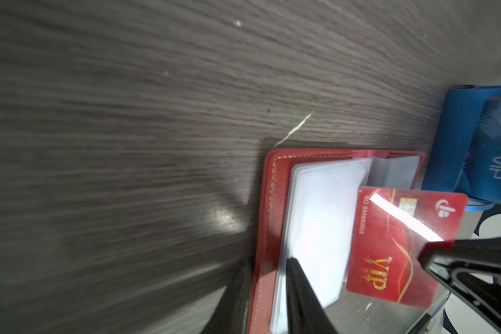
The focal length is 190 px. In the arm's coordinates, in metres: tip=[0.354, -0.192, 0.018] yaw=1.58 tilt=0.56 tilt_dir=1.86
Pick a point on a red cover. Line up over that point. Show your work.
Red cover: at (281, 159)
Spot straight below the gripper: (261, 272)
Gap right in the picture ~ 0.011 m
Gap up in the picture ~ 0.053 m
Picture right, in the arm's axes = (cos(yaw), sin(yaw)) = (cos(1.58), sin(1.58)) = (-0.009, 1.000)
Picture up, in the arm's axes = (-sin(yaw), cos(yaw)) = (-1.000, -0.009)
Move = gap right * picture right + gap up * picture up = 0.011 * (-0.009, 1.000) + 0.053 * (-1.000, -0.009) = (-0.053, 0.011) m
New position = tip + move = (0.354, -0.192) + (-0.053, 0.011) = (0.301, -0.181) m
Length of the move = sqrt((-0.053)**2 + 0.011**2) = 0.054 m
Already lined up (within 0.02 m)? 0.054 >= 0.02, so no
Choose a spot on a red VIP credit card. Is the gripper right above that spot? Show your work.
Red VIP credit card: at (402, 219)
Spot straight below the gripper: (261, 272)
Gap right in the picture ~ 0.081 m
Gap up in the picture ~ 0.014 m
Picture right, in the arm's axes = (cos(yaw), sin(yaw)) = (cos(1.58), sin(1.58)) = (-0.009, 1.000)
Picture up, in the arm's axes = (-sin(yaw), cos(yaw)) = (-1.000, -0.009)
Move = gap right * picture right + gap up * picture up = 0.081 * (-0.009, 1.000) + 0.014 * (-1.000, -0.009) = (-0.015, 0.081) m
New position = tip + move = (0.354, -0.192) + (-0.015, 0.081) = (0.339, -0.111) m
Length of the move = sqrt((-0.015)**2 + 0.081**2) = 0.082 m
Lined up (within 0.02 m)? 0.082 >= 0.02, so no
